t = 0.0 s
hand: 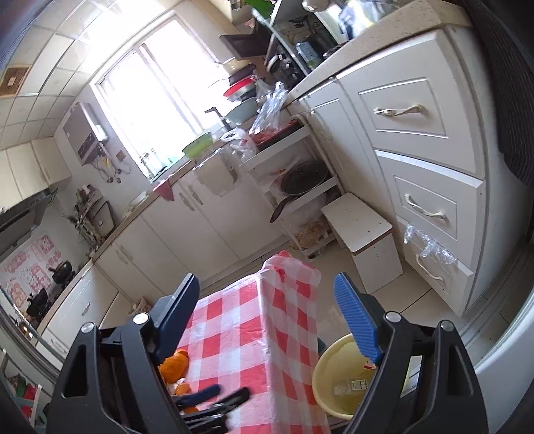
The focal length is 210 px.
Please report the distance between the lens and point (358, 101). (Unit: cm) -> 39.3
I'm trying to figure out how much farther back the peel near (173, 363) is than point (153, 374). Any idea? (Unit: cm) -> 30.3
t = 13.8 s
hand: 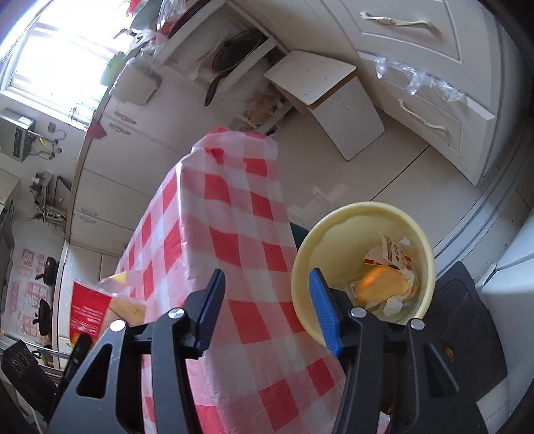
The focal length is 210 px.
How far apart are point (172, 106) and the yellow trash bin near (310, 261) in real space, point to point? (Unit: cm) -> 97.7
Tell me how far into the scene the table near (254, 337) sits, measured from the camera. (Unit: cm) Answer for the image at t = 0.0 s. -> 35.4
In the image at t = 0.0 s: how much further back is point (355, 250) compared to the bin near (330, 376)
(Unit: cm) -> 23.0
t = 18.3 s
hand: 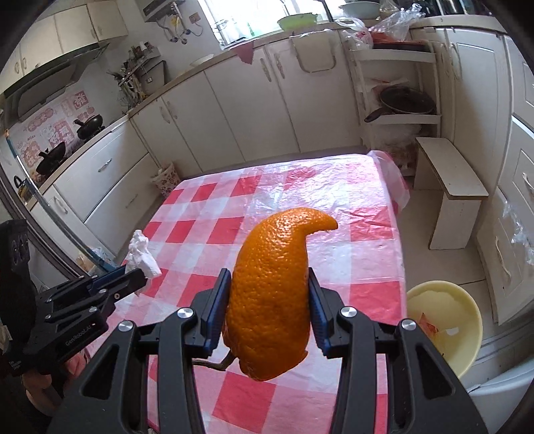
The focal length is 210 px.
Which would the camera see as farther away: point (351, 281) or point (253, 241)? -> point (351, 281)
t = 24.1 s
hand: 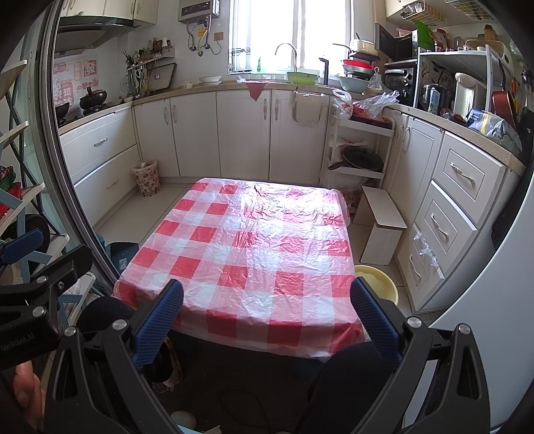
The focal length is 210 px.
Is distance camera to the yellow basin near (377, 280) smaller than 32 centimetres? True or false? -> false
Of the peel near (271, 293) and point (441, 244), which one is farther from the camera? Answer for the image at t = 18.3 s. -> point (441, 244)
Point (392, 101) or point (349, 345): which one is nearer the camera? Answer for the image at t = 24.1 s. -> point (349, 345)
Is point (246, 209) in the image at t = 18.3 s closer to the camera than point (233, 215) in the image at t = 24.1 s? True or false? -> true
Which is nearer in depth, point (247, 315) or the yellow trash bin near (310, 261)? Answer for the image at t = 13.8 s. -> point (247, 315)
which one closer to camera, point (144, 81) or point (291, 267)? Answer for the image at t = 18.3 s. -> point (291, 267)
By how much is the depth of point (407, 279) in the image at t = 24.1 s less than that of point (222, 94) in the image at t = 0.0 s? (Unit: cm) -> 61.5
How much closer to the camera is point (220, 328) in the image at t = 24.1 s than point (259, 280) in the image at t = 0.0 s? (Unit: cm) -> 15.9
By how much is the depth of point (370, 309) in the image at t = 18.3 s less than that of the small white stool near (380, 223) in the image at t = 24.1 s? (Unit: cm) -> 64.9
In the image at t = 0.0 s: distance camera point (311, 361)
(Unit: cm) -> 41.3
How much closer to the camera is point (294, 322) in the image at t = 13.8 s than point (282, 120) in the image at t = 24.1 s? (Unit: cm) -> 91.9
